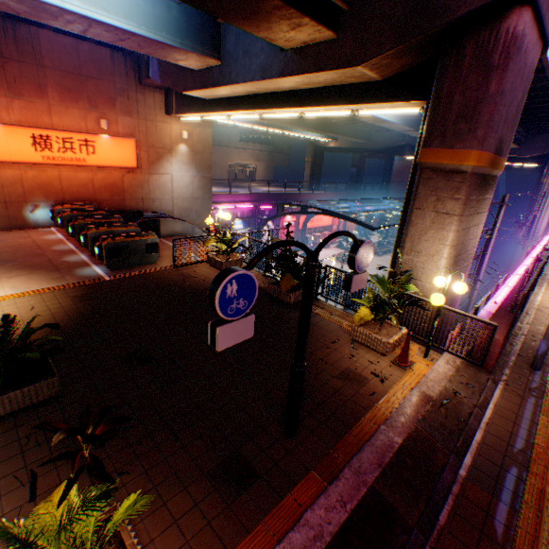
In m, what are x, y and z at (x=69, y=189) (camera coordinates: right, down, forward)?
(-10.70, -4.46, 16.03)

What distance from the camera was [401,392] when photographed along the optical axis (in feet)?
20.5

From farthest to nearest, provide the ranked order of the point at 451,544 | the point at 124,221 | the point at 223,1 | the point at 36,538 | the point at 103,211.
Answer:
the point at 103,211, the point at 124,221, the point at 223,1, the point at 451,544, the point at 36,538

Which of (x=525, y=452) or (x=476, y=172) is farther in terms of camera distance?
(x=476, y=172)

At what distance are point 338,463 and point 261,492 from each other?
1.27 metres

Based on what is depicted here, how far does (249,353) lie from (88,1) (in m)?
10.7

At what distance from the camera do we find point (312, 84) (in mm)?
10095

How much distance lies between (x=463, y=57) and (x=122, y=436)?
10207mm

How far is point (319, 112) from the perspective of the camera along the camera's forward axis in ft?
37.8

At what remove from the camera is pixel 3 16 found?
43.5ft

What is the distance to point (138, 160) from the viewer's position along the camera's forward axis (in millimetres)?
17685

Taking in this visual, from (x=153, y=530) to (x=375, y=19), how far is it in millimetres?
10840

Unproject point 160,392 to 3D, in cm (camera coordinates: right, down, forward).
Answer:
(-215, 222, 581)

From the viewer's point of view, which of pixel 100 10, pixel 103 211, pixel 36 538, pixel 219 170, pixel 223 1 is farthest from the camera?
pixel 219 170

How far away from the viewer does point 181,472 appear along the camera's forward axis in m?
4.41

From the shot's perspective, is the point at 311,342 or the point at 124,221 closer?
the point at 311,342

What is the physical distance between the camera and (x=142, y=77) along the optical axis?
16309mm

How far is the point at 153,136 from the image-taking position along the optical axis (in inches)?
710

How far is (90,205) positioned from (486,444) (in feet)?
62.0

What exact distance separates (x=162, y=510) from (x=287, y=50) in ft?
37.9

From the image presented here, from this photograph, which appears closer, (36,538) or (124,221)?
(36,538)

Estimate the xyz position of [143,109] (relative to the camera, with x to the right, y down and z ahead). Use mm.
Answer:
(-7425, -9391, 17185)

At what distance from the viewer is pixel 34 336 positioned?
281 inches
